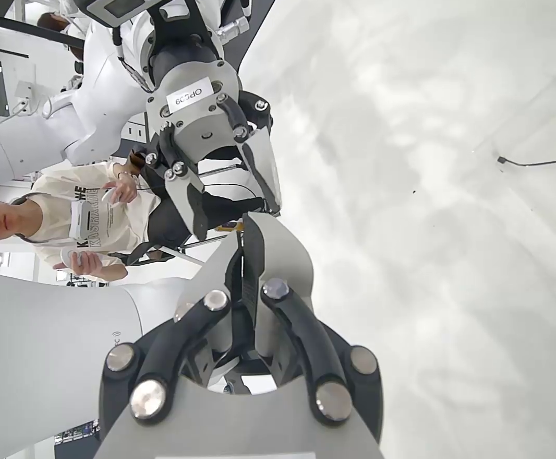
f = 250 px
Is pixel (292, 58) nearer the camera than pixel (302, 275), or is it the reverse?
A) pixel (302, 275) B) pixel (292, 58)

A)

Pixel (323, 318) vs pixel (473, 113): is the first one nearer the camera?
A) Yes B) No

B)

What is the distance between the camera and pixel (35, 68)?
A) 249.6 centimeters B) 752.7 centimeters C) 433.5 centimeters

A)

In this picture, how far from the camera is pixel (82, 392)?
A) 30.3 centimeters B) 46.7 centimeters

A)

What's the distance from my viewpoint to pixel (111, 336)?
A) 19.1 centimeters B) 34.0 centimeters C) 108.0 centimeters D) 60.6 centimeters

B)

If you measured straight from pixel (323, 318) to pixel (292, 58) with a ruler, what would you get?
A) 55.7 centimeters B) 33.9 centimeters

B)

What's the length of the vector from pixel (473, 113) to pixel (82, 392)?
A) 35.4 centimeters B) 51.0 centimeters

B)

